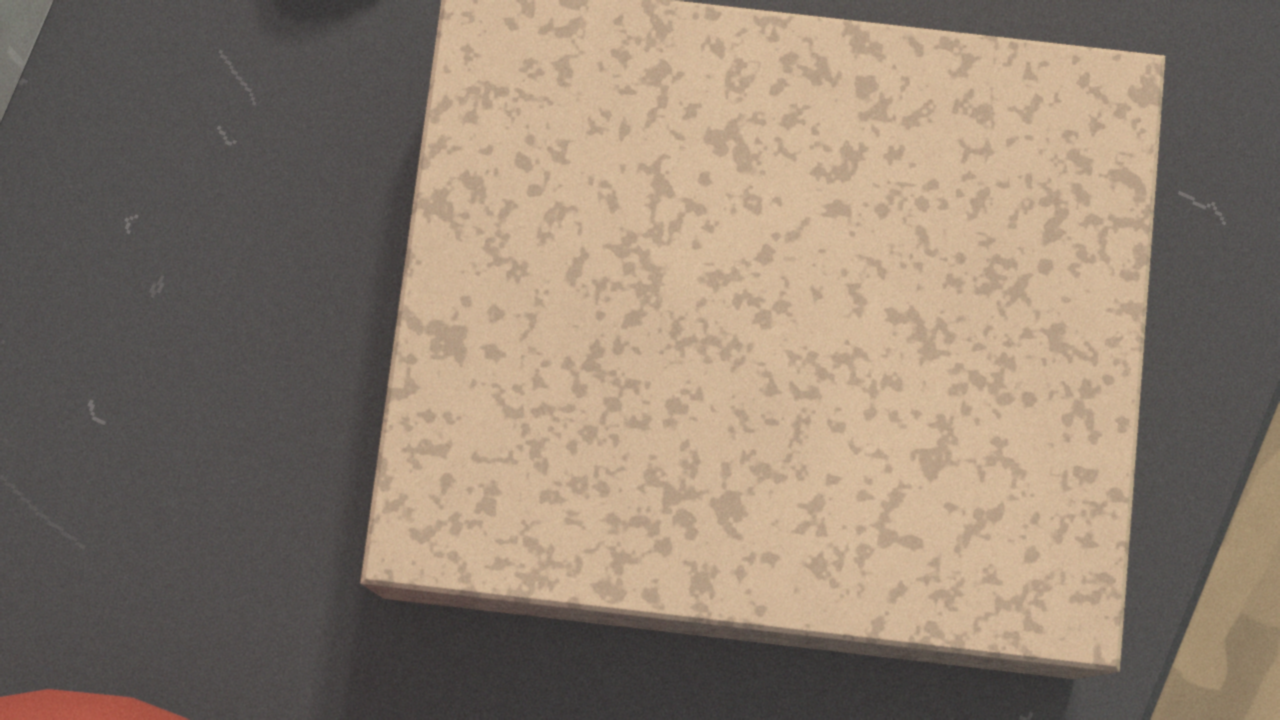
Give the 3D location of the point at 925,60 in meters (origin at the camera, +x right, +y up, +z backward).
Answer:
(0.048, 0.051, -0.363)

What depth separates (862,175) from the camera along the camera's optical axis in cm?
35.9

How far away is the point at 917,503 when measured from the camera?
0.350 metres

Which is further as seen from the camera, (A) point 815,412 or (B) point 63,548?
(B) point 63,548

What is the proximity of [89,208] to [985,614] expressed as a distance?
0.584 ft

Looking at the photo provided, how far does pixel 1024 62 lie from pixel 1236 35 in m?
0.062

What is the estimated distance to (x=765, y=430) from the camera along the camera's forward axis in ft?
1.153

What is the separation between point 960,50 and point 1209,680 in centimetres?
99.6

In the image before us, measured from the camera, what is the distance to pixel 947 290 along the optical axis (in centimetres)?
35.6

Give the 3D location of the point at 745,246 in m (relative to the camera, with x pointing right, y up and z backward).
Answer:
(0.018, 0.019, -0.357)

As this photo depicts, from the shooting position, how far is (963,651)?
34.6 centimetres

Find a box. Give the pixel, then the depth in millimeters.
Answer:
(773, 332), 355 millimeters

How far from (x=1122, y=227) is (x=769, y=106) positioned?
62mm

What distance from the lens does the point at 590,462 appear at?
0.350 metres

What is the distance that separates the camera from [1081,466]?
351mm

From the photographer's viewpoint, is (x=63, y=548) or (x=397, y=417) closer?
(x=397, y=417)

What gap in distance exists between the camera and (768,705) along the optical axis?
14.92 inches

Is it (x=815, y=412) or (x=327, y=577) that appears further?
(x=327, y=577)
